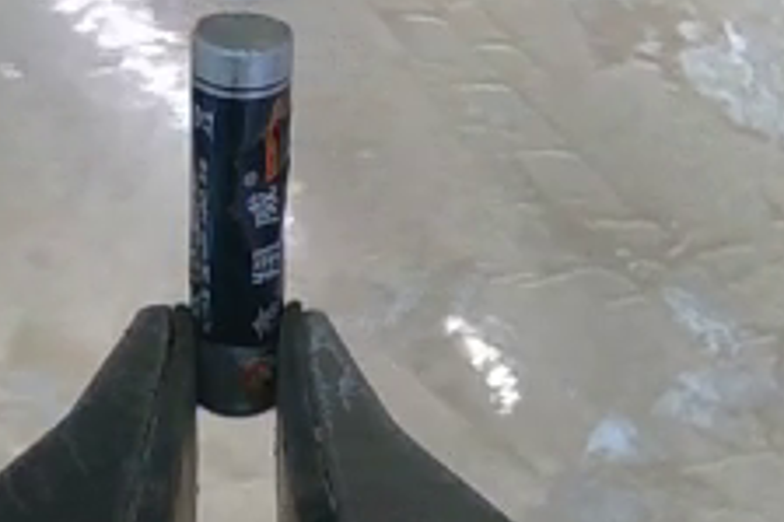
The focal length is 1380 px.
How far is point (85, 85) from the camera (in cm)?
23.7
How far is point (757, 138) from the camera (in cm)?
23.2
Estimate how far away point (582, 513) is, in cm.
25.7
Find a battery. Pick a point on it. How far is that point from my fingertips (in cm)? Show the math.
Where the fingertips would meet: at (239, 334), depth ≈ 14.9 cm
Battery: at (243, 50), depth ≈ 12.6 cm
Forward = object depth - fingertip depth = 12.6 - 14.9 = -2.3 cm
Right of the fingertips ≈ 0.1 cm
Down from the fingertips ≈ -2.9 cm
Distance = √(forward² + right² + down²) = √((-2.3)² + 0.1² + (-2.9)²) = 3.7 cm
